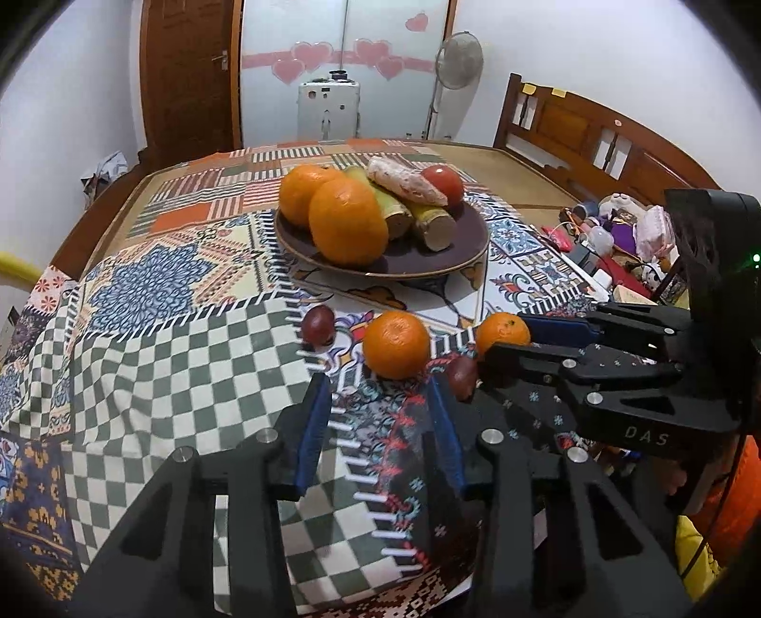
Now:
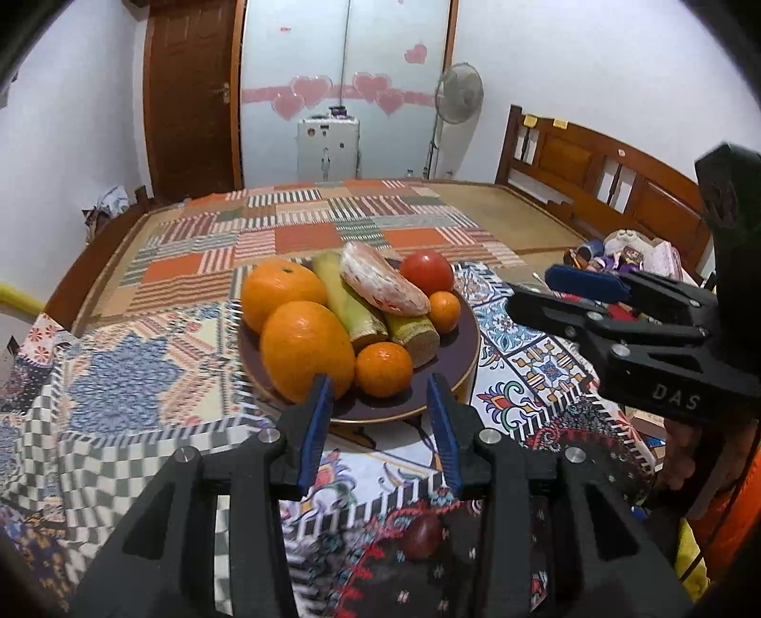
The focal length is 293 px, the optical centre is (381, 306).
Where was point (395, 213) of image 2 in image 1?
hidden
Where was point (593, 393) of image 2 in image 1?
[591, 295]
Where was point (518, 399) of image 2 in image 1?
[525, 287]
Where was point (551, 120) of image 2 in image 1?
[549, 89]
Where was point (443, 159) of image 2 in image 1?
[442, 122]
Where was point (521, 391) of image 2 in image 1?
[527, 282]
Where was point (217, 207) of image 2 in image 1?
[221, 164]
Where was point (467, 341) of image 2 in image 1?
[478, 234]
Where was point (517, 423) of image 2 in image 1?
[527, 304]
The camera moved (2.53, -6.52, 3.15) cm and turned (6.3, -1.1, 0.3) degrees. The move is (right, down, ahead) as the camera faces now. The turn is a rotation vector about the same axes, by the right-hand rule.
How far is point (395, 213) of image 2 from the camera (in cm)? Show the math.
In image 1: hidden, so can't triangulate
Depth: about 97.0 cm
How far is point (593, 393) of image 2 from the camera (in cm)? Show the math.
In image 1: (591, 295)
Lens distortion: too large to triangulate
Depth: about 20.7 cm
